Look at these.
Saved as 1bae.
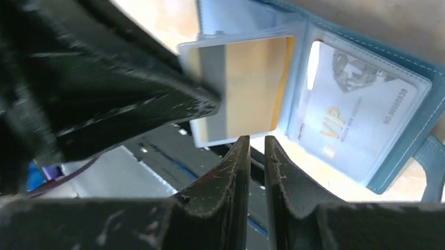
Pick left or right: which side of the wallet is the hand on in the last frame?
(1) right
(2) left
2
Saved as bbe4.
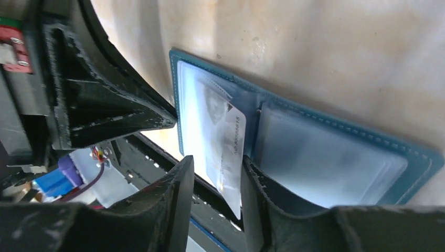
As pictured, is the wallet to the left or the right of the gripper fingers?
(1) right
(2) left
1
